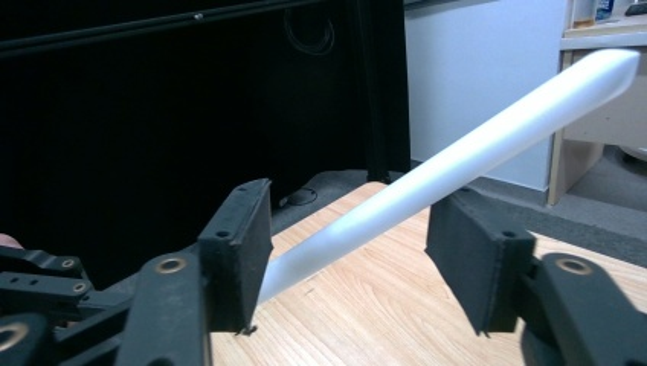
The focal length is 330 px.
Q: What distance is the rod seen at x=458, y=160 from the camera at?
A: 100 mm
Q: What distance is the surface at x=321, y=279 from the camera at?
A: 491 mm
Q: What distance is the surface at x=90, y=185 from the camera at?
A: 1149 mm
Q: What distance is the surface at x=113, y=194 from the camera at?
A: 1200 mm
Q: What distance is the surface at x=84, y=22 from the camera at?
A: 1012 mm
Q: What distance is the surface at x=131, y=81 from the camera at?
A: 1139 mm
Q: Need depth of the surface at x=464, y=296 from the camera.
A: 83 mm
